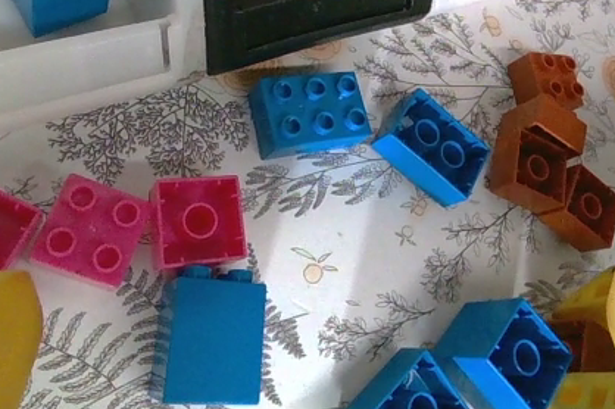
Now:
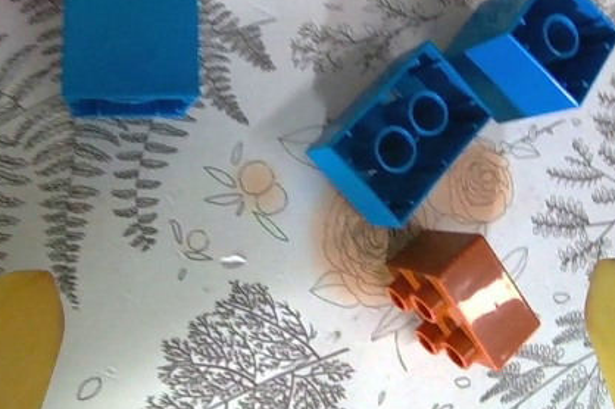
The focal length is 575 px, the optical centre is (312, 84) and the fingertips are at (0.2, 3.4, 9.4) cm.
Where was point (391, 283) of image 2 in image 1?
out of view
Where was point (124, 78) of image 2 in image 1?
[207, 388]
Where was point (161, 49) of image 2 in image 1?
[234, 364]
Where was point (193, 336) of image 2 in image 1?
out of view
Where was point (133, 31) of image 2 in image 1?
[216, 349]
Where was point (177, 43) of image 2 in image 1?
[246, 359]
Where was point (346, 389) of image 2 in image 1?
out of view
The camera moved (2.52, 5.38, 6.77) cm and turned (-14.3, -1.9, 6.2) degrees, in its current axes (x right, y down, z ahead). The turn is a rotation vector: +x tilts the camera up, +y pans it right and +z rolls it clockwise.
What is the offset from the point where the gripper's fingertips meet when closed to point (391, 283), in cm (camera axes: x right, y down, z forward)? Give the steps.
Match in image 1: out of view, so can't triangulate
Depth by eye ≈ 17.2 cm
Right of the camera = (x − centre x) × depth ÷ focal length = (391 − 312) × 17.2 ÷ 575 = 2.4 cm
Down from the camera = (y − centre y) × depth ÷ focal length = (283 − 84) × 17.2 ÷ 575 = 6.0 cm
Offset = (right, down, depth) − fingertips = (2.4, 6.0, 17.2) − (0.2, 3.4, 9.4) = (2.2, 2.6, 7.8) cm
Between the fingers? no
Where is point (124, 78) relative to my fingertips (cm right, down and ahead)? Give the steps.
Match in image 1: (207, 388)
Lens distortion: small
Without the rotation = (207, 388) rotated by (14.3, 1.9, -6.2) degrees = (258, 229)
Disparity in y = 229 − 78 = 151 px
Pixels from centre = 229 − 84 = 145 px
Depth = (focal length × move down − pixels from centre × move ahead) ÷ disparity = (575 × 5.38 − 145 × 6.77) ÷ 151 = (3093.5 − 981.65) ÷ 151 = 2111.85 ÷ 151 = 14.0 cm
Right of the camera = (x − centre x) × depth ÷ focal length = (124 − 312) × 14.0 ÷ 575 = -4.6 cm
Down from the camera = (y − centre y) × depth ÷ focal length = (78 − 84) × 14.0 ÷ 575 = -0.1 cm
Offset = (right, down, depth) − fingertips = (-4.6, -0.1, 14.0) − (0.2, 3.4, 9.4) = (-4.8, -3.5, 4.6) cm
Between the fingers? no
